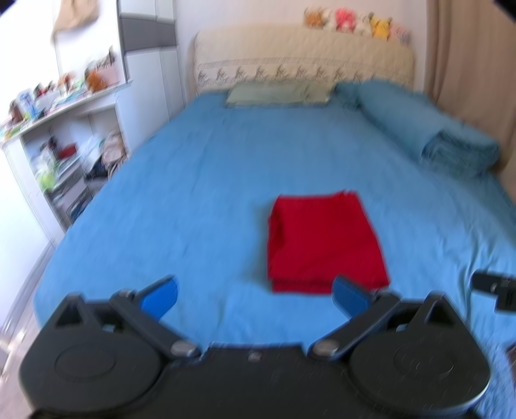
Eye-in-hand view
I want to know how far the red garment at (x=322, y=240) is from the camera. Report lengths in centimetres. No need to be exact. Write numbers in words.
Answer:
fifty centimetres
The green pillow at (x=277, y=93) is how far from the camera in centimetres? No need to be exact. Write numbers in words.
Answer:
one hundred forty-four centimetres
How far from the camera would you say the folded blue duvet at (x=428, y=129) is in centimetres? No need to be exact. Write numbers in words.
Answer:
seventy-two centimetres
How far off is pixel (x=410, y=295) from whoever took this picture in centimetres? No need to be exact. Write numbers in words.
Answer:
thirty-nine centimetres
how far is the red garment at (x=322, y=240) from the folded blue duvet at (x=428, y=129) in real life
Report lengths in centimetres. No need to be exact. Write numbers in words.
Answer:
seventy centimetres
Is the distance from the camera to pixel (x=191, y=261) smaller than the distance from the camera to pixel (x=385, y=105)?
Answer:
yes
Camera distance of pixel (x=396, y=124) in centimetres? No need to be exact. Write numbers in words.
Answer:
ninety-one centimetres
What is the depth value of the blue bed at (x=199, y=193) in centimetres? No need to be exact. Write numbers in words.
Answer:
sixty-seven centimetres
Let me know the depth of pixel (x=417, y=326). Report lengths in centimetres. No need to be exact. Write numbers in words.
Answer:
six centimetres
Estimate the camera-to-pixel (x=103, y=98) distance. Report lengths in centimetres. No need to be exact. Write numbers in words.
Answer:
eighty-nine centimetres
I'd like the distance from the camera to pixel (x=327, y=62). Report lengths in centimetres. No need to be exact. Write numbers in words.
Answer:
one hundred sixty centimetres
